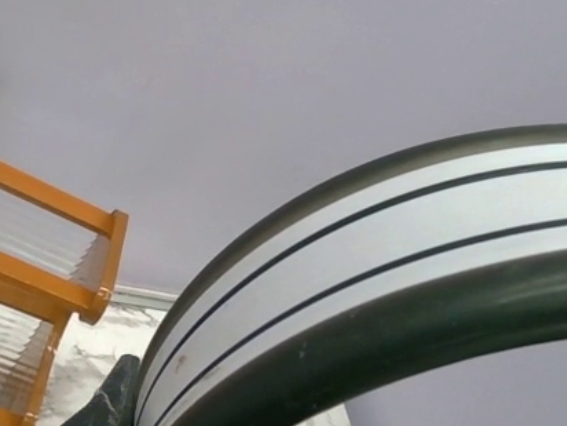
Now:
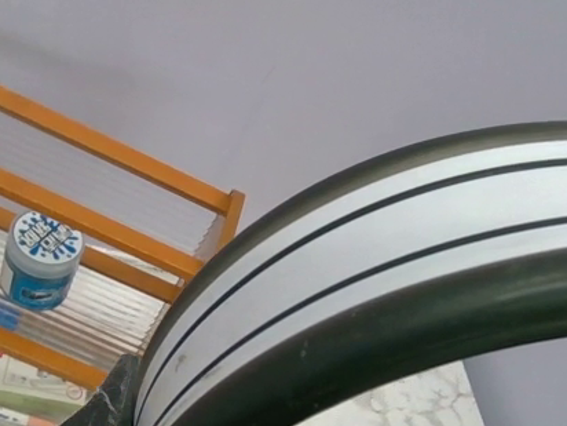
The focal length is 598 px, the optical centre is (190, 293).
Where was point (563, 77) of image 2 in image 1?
[416, 101]
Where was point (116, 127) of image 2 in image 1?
out of view
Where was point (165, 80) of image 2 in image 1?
[38, 86]
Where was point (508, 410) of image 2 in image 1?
[367, 400]
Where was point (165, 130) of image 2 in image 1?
[38, 136]
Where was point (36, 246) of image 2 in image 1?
out of view
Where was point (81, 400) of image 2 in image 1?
out of view
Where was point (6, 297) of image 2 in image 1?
out of view
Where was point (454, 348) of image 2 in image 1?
on the gripper
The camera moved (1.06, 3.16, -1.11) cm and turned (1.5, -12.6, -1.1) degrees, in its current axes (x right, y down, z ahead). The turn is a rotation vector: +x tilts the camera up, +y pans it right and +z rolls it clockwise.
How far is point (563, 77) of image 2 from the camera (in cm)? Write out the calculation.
Same point in image 1: (416, 101)
Lens distortion: too large to triangulate
Depth by eye ≈ 62.5 cm
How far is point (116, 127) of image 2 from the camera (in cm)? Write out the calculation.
Same point in image 1: out of view, so can't triangulate
Depth by eye ≈ 65.7 cm
